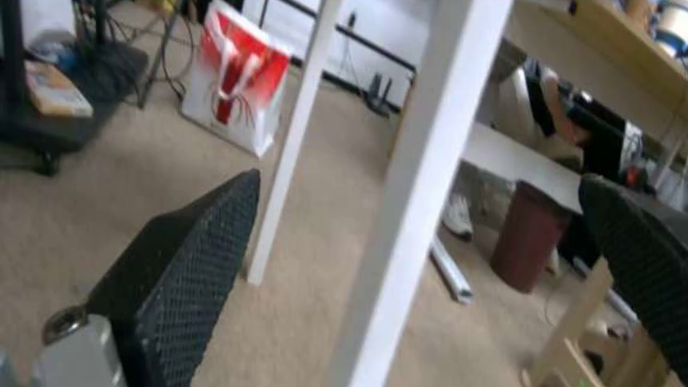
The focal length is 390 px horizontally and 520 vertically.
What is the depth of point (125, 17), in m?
1.907
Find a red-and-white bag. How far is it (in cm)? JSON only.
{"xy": [236, 86], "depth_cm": 130.2}
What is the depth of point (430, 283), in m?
1.225
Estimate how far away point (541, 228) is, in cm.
148.3
